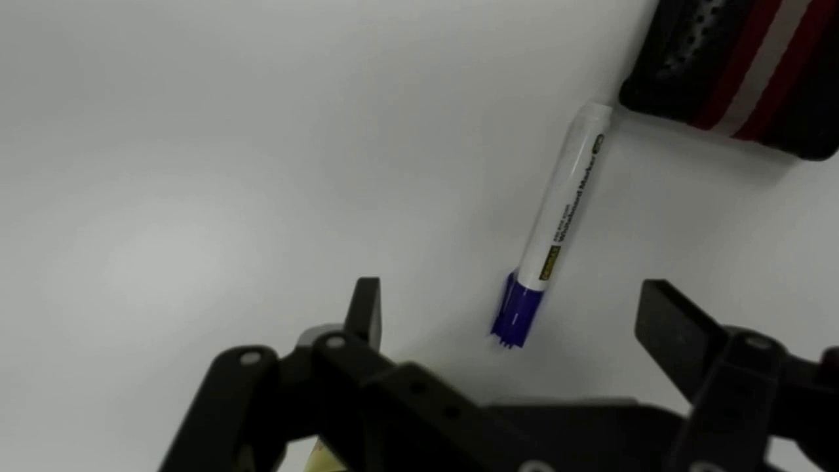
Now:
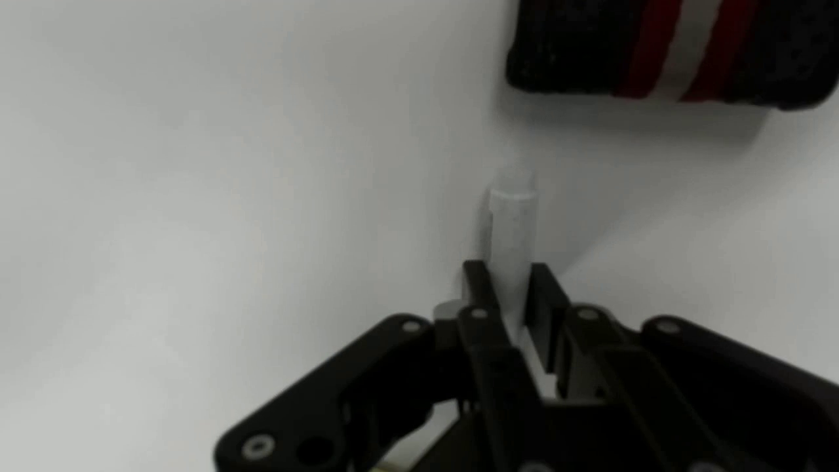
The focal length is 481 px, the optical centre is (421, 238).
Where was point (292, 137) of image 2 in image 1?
[461, 106]
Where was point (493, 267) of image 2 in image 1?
moved
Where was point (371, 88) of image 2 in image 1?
[525, 84]
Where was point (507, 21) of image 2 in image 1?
[628, 60]
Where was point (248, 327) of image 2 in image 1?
[383, 235]
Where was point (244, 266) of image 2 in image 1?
[397, 189]
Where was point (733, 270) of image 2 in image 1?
[746, 274]
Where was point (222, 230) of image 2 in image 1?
[392, 160]
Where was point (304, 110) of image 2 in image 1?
[476, 89]
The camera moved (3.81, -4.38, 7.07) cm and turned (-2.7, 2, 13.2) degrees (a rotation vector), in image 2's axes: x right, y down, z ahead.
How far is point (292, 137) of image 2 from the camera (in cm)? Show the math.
In image 1: (461, 106)
Lens distortion: small
With the camera's turn undone = (461, 106) rotated by (2.7, -2, -13.2) degrees = (411, 78)
Disparity in x = 411 - 292 = 119 px
Pixels from centre = 411 - 421 = -10 px
Depth = (focal length * move right - pixels from centre * move ahead) / disparity = (481 * 3.81 - (-10) * 7.07) / 119 = (1832.61 - (-70.7)) / 119 = 1903.31 / 119 = 16.0 cm
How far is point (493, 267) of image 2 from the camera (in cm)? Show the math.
In image 1: it moved, so can't triangulate
Depth by eye ~ 16.2 cm
